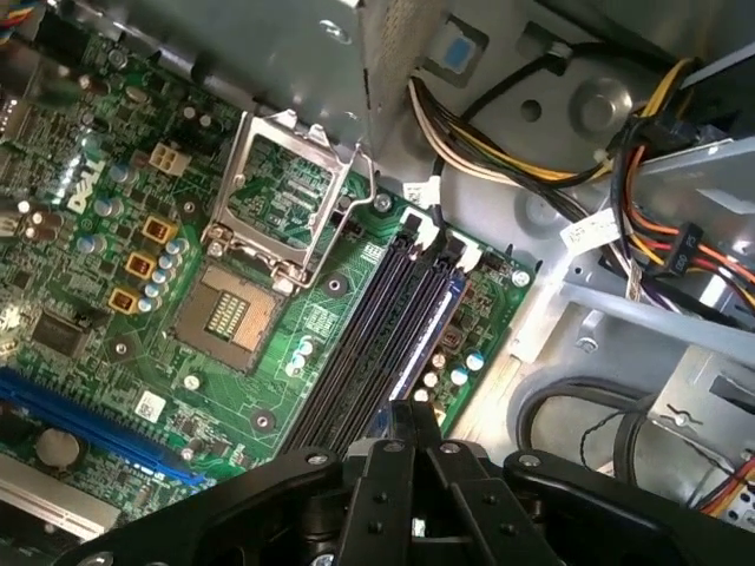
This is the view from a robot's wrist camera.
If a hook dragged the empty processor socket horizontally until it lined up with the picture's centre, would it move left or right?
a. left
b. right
b
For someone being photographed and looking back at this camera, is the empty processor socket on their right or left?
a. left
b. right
b
